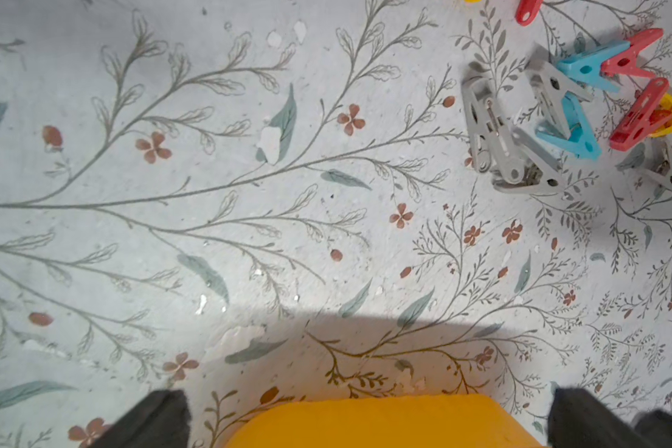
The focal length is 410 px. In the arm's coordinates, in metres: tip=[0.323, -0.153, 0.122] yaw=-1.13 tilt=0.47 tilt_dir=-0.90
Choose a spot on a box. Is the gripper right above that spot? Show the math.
Box: at (360, 441)
Where the gripper would land: (270, 210)
Gap right in the picture ~ 0.027 m
Gap up in the picture ~ -0.116 m
Picture right, in the arm's axes = (cos(yaw), sin(yaw)) = (cos(-1.13), sin(-1.13)) = (0.427, -0.904)
Picture up, in the arm's axes = (-sin(yaw), cos(yaw)) = (0.904, 0.427)
Move = gap right * picture right + gap up * picture up = 0.027 * (0.427, -0.904) + (-0.116) * (0.904, 0.427) = (-0.093, -0.074) m
New position = tip + move = (0.323, -0.153) + (-0.093, -0.074) = (0.230, -0.227) m
Length of the move = sqrt((-0.093)**2 + (-0.074)**2) = 0.119 m
Lined up (within 0.02 m)? 0.119 >= 0.02, so no
